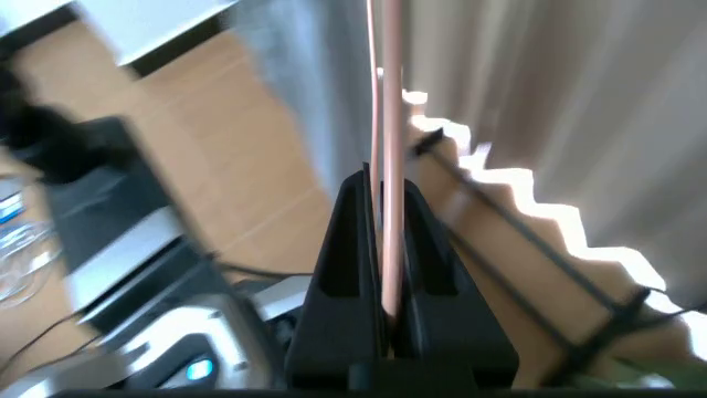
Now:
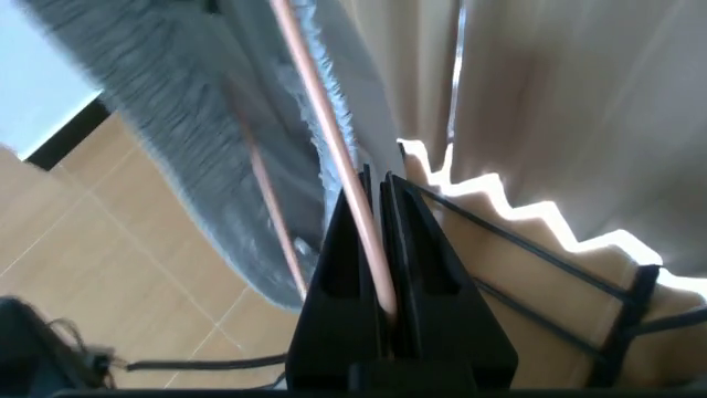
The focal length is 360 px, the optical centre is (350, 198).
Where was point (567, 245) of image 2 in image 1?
[571, 250]
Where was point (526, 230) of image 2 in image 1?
[537, 227]
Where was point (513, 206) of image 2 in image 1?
[536, 201]
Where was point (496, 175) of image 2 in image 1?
[529, 171]
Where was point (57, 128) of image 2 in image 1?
[157, 45]
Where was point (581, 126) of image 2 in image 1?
[606, 128]
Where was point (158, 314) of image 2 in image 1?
[199, 215]
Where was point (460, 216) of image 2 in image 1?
[481, 202]
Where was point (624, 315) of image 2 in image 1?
[609, 324]
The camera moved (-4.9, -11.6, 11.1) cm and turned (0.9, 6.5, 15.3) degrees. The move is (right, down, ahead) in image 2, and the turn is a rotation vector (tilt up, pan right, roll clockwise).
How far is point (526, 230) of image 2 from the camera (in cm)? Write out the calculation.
In image 1: (537, 227)
Lens distortion: small
Without the rotation = (537, 227) rotated by (-0.9, -6.5, -15.3) degrees = (490, 188)
Shift in y = 188 - 230 = -42 px
Pixels from centre = 188 - 198 = -10 px
Depth = (focal length * move down - pixels from centre * move ahead) / shift = (360 * (-11.6) - (-10) * 11.1) / (-42) = (-4176 - (-111)) / (-42) = -4065 / (-42) = 96.8 cm
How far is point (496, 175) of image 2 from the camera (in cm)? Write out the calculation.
In image 1: (529, 171)
Lens distortion: small
Without the rotation = (529, 171) rotated by (-0.9, -6.5, -15.3) degrees = (469, 139)
Shift in y = 139 - 175 = -36 px
Pixels from centre = 139 - 198 = -59 px
Depth = (focal length * move down - pixels from centre * move ahead) / shift = (360 * (-11.6) - (-59) * 11.1) / (-36) = (-4176 - (-654.9)) / (-36) = -3521.1 / (-36) = 97.8 cm
